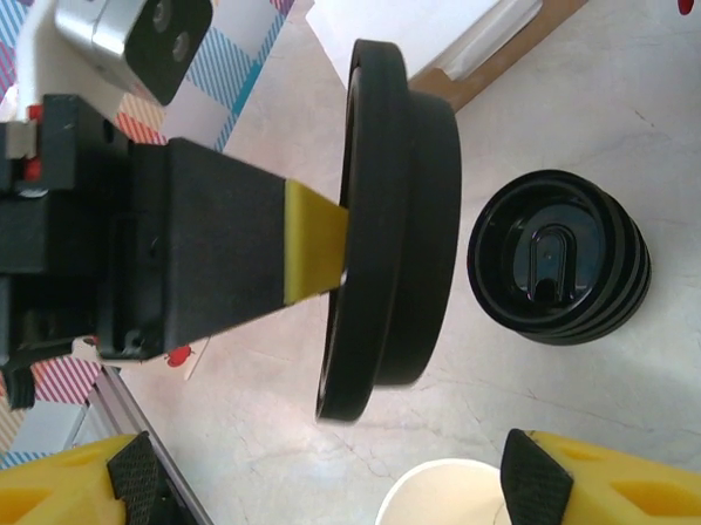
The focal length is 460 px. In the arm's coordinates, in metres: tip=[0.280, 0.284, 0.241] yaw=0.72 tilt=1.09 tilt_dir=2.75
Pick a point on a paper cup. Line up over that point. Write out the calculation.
Paper cup: at (444, 515)
Spot straight below the gripper: (598, 487)
Error right in the image ≈ -0.062 m
Error up in the image ≈ -0.013 m
Image right, in the arm's axes = (cos(yaw), sin(yaw)) = (cos(0.72), sin(0.72)) = (0.752, 0.659)
Image up, in the arm's axes = (-sin(yaw), cos(yaw)) = (-0.659, 0.752)
Move = error right × image right + error up × image up = -0.062 × (0.752, 0.659) + (-0.013) × (-0.659, 0.752) = (-0.038, -0.051) m
Target = tip + move = (0.280, 0.284) + (-0.038, -0.051) = (0.242, 0.233) m
Distance to move = √((-0.038)² + (-0.051)²) = 0.064 m
Already lined up (within 0.02 m)? 0.064 ≥ 0.02, so no
